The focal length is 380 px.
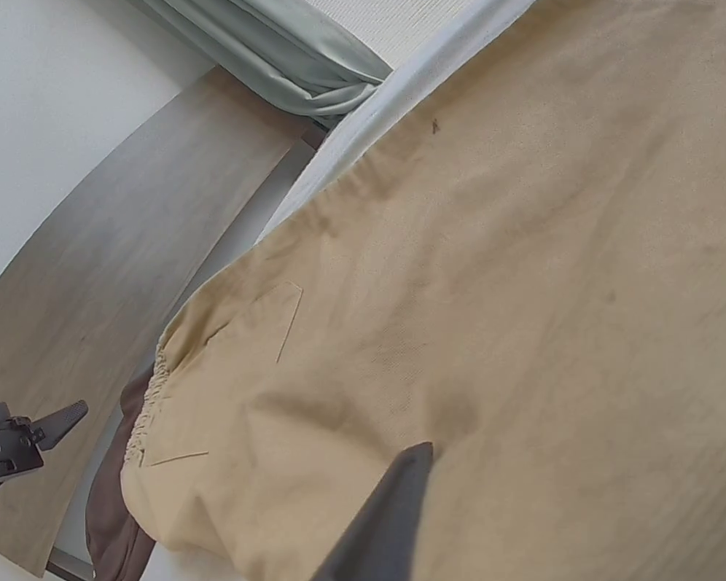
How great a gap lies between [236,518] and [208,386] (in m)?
0.156

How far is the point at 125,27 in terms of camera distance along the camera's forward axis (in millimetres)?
1053

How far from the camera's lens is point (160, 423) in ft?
0.971

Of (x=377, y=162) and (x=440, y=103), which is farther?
(x=377, y=162)

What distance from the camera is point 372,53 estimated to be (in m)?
1.074

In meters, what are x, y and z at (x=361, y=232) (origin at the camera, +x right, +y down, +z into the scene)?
(-0.001, -0.037, 0.244)

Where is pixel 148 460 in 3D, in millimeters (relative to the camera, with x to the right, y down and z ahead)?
(-167, 129, 267)

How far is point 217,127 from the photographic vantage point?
1.095m

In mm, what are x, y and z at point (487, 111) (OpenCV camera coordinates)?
(68, -101, 191)

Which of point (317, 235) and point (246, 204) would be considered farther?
point (246, 204)

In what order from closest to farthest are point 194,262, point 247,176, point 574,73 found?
point 574,73
point 194,262
point 247,176

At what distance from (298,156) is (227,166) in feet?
0.878

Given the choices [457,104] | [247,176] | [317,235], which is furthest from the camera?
[247,176]

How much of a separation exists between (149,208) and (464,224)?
1.009m

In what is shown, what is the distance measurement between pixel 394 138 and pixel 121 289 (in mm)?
857

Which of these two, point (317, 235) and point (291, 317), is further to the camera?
point (317, 235)

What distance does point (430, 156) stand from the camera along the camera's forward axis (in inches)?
8.75

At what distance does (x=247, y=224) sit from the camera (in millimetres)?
1101

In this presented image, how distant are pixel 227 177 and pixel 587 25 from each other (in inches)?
42.26

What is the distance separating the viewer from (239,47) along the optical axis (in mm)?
1040

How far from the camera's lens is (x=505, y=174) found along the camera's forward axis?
5.93 inches

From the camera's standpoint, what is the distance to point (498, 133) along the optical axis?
0.567 feet

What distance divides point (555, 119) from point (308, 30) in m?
1.146
